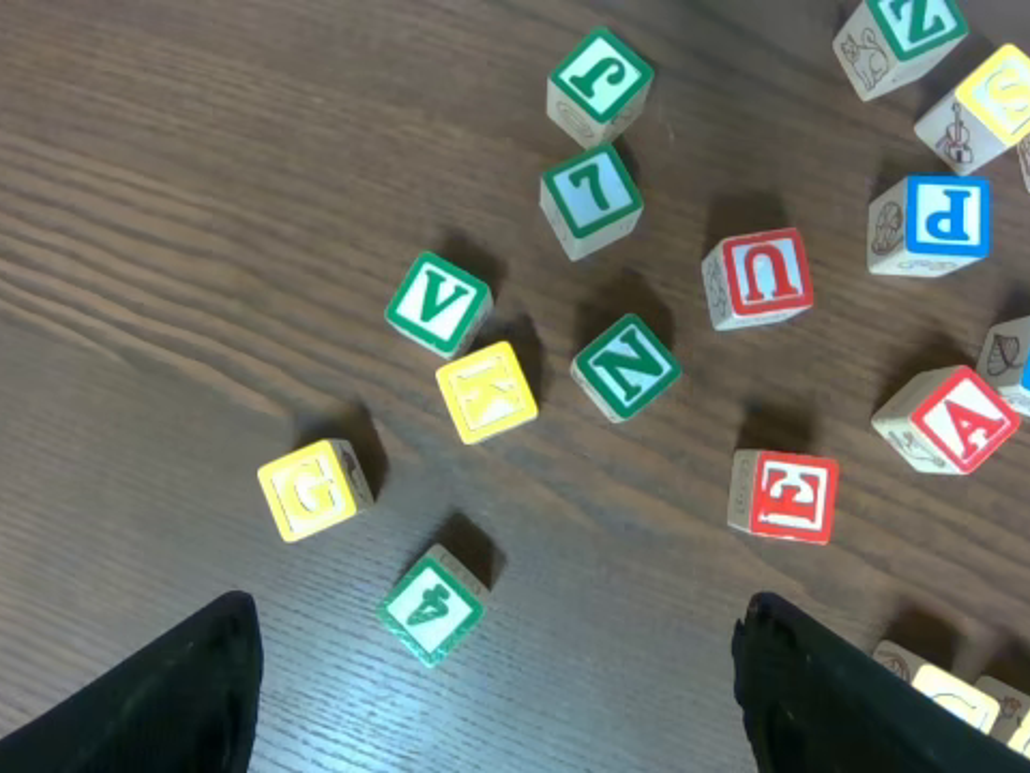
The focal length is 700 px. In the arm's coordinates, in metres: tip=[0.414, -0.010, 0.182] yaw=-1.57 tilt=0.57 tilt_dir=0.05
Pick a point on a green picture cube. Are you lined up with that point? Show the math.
Green picture cube: pixel (627, 368)
Going straight down, the gripper lands at: (502, 525)
Offset right in the image ≈ 0.045 m
Offset up in the image ≈ 0.060 m
Image right, in the arm's axes = (cos(yaw), sin(yaw)) = (cos(-1.57), sin(-1.57)) = (0.001, -1.000)
Image up, in the arm's axes = (-sin(yaw), cos(yaw)) = (1.000, 0.001)
Move = offset right × image right + offset up × image up = 0.045 × (0.001, -1.000) + 0.060 × (1.000, 0.001) = (0.060, -0.045) m
Goal = tip + move = (0.414, -0.010) + (0.060, -0.045) = (0.474, -0.055) m
Length of the move = √(0.060² + (-0.045)²) = 0.075 m
Lined up (within 0.02 m)? 0.075 ≥ 0.02, so no
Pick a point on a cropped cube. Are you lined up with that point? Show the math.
Cropped cube: pixel (604, 76)
Going straight down, the gripper lands at: (502, 525)
Offset right in the image ≈ 0.037 m
Offset up in the image ≈ 0.172 m
Image right, in the arm's axes = (cos(yaw), sin(yaw)) = (cos(-1.57), sin(-1.57)) = (0.001, -1.000)
Image up, in the arm's axes = (-sin(yaw), cos(yaw)) = (1.000, 0.001)
Move = offset right × image right + offset up × image up = 0.037 × (0.001, -1.000) + 0.172 × (1.000, 0.001) = (0.172, -0.037) m
Goal = tip + move = (0.414, -0.010) + (0.172, -0.037) = (0.586, -0.047) m
Length of the move = √(0.172² + (-0.037)²) = 0.176 m
Lined up (within 0.02 m)? 0.176 ≥ 0.02, so no
